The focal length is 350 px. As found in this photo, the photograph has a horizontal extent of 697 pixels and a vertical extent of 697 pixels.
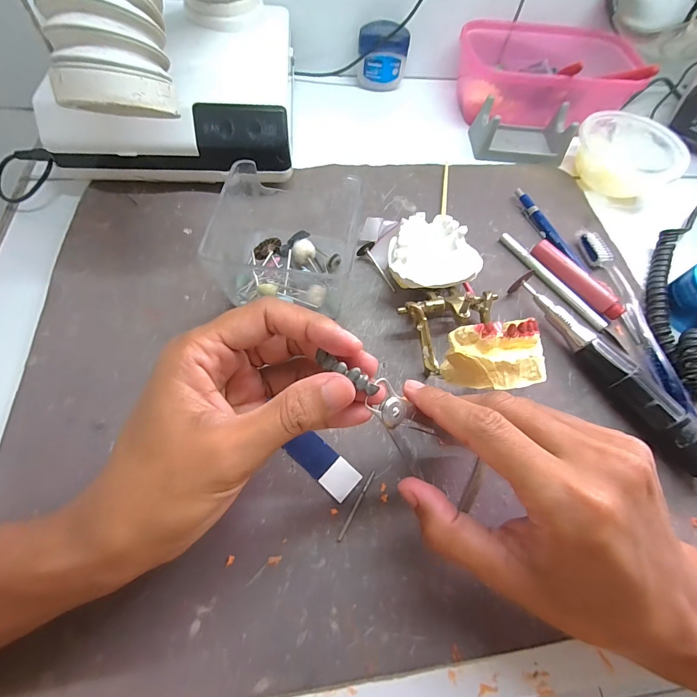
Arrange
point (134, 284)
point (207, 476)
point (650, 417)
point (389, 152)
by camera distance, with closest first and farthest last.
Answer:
point (207, 476) < point (650, 417) < point (134, 284) < point (389, 152)

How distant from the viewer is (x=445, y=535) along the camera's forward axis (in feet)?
0.515

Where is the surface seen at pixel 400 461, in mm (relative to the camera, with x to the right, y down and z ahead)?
(34, 73, 227)

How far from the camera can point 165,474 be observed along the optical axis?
0.129m

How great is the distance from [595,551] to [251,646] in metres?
0.170

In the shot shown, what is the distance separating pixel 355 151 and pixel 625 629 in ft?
1.339

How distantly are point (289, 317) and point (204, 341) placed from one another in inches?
1.47

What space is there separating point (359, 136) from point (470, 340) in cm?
31.0

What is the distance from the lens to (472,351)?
0.191 metres

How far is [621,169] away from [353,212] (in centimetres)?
30.6

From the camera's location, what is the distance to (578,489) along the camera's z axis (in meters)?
0.125

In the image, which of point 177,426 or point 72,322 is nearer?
point 177,426

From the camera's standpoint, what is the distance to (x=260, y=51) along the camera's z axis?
313mm

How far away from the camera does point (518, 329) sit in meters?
0.185

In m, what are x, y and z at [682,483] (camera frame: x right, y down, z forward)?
(0.219, 0.089, 0.228)

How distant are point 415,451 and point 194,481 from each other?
145mm

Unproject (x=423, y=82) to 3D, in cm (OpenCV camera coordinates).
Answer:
(9.6, -34.0, 44.7)

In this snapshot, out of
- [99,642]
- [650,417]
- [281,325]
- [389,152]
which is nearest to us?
[281,325]

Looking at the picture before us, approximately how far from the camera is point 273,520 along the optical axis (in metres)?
0.207

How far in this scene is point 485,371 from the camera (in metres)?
0.188

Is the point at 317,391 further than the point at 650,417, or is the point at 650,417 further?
the point at 650,417

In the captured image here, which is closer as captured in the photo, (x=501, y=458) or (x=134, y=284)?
(x=501, y=458)

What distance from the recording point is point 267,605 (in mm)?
188
